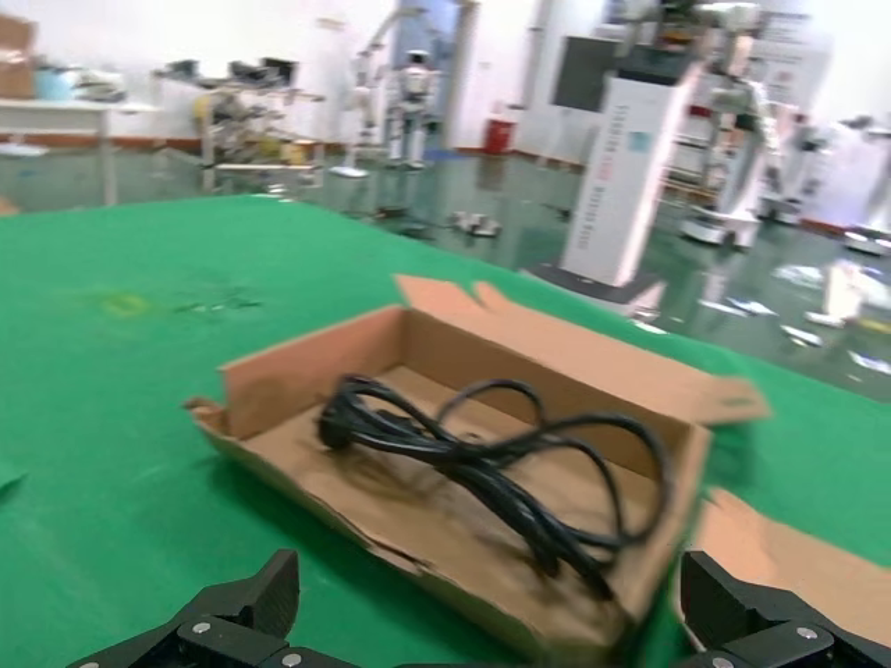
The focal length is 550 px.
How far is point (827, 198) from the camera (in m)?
5.59
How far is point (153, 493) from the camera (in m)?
0.29
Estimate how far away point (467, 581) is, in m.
0.27
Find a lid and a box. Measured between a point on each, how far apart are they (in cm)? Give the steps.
Lid: at (655, 382), depth ≈ 46.7 cm
Box: at (419, 522), depth ≈ 30.7 cm
Difference in the image plane ≈ 20.4 cm
Depth difference = 46.7 - 30.7 = 16.0 cm
Distance = sqrt(difference in the image plane^2 + depth difference^2) = sqrt(20.4^2 + 16.0^2) = 25.9 cm
